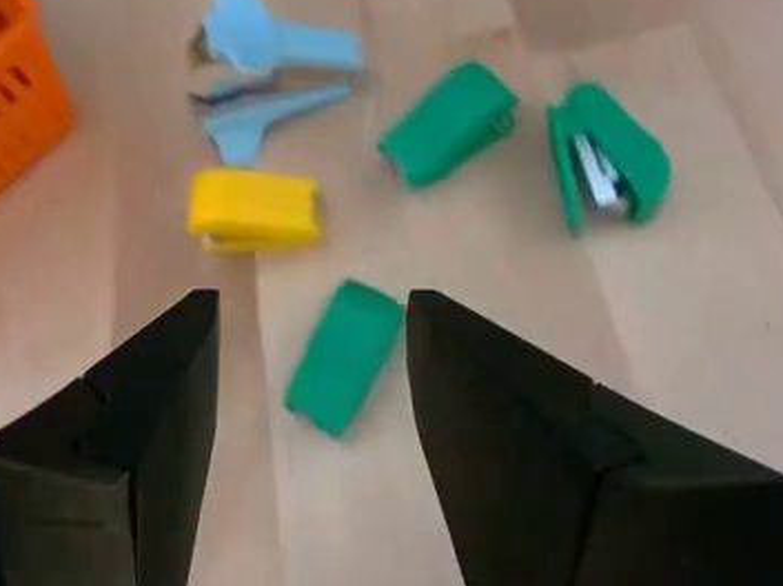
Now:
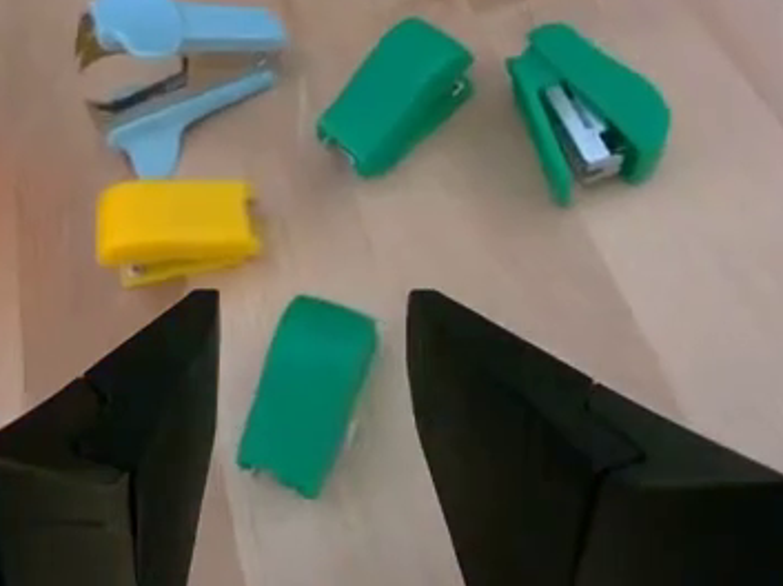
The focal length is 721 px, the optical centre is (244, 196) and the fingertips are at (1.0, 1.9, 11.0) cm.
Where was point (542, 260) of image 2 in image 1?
[552, 277]
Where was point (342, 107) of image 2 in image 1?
[401, 132]
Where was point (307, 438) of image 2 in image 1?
[339, 392]
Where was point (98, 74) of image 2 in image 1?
[203, 74]
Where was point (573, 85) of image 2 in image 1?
[597, 137]
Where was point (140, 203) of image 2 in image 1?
[225, 187]
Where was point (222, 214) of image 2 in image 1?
[292, 205]
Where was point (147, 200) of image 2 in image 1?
[231, 186]
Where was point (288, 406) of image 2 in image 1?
[329, 366]
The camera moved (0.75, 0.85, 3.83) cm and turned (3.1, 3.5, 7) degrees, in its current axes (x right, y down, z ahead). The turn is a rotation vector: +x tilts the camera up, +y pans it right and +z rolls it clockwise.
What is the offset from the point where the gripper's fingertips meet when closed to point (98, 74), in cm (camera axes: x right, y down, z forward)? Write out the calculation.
Same point in image 1: (203, 74)
Lens distortion: small
With the camera's turn undone = (203, 74) rotated by (-3.1, -3.5, -7) degrees = (147, 122)
Parallax in x = 147 − 98 = 49 px
Pixels from centre = 147 − 244 = -97 px
Depth = (focal length × move right − pixels from centre × move ahead) / parallax = (721 × 0.75 − (-97) × 3.83) / 49 = (540.75 − (-371.51)) / 49 = 912.26 / 49 = 18.6 cm
Right of the camera = (x − centre x) × depth / focal length = (98 − 244) × 18.6 / 721 = -3.8 cm
Down from the camera = (y − centre y) × depth / focal length = (74 − 196) × 18.6 / 721 = -3.1 cm
Offset = (right, down, depth) − fingertips = (-3.8, -3.1, 18.6) − (1.0, 1.9, 11.0) = (-4.8, -5.0, 7.6) cm
Is that point where the fingertips would close? no
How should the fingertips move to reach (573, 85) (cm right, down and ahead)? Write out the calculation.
Same point in image 1: (597, 137)
Lens distortion: small
With the camera's turn undone = (597, 137) rotated by (-3.1, -3.5, -7) degrees = (536, 139)
Parallax in y = 139 − 85 = 54 px
Pixels from centre = 139 − 196 = -57 px
Depth = (focal length × move down − pixels from centre × move ahead) / parallax = (721 × 0.85 − (-57) × 3.83) / 54 = (612.85 − (-218.31)) / 54 = 831.16 / 54 = 15.4 cm
Right of the camera = (x − centre x) × depth / focal length = (573 − 244) × 15.4 / 721 = 7.0 cm
Down from the camera = (y − centre y) × depth / focal length = (85 − 196) × 15.4 / 721 = -2.4 cm
Offset = (right, down, depth) − fingertips = (7.0, -2.4, 15.4) − (1.0, 1.9, 11.0) = (6.0, -4.3, 4.4) cm
Is that point where the fingertips would close? no
